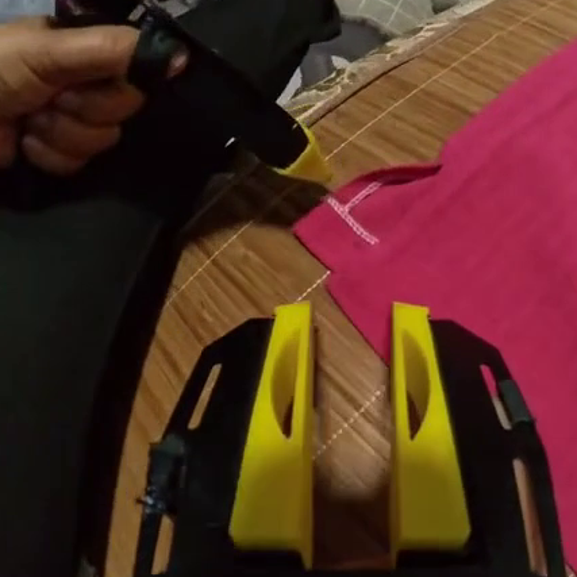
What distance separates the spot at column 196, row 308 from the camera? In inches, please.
12 inches
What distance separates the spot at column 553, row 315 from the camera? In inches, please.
7 inches
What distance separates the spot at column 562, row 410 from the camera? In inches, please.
7 inches
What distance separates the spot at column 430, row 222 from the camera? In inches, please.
10 inches
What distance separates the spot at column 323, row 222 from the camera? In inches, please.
11 inches
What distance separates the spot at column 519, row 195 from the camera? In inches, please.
9 inches
